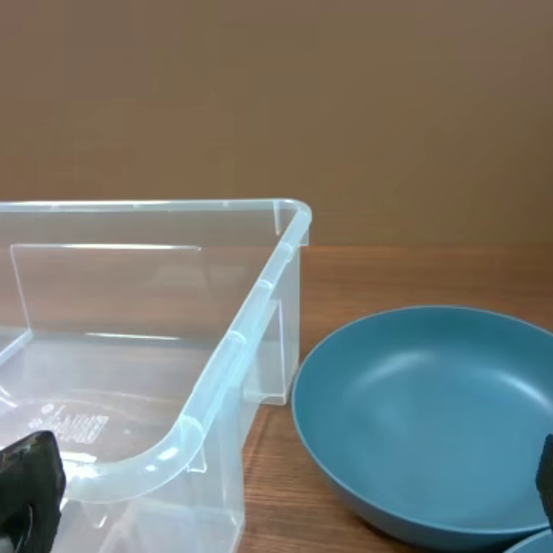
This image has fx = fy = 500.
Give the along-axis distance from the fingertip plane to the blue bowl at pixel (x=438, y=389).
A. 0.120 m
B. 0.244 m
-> B
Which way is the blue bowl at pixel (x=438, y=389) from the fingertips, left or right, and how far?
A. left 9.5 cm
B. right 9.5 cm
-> B
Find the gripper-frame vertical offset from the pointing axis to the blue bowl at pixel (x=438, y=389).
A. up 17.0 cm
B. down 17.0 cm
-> B
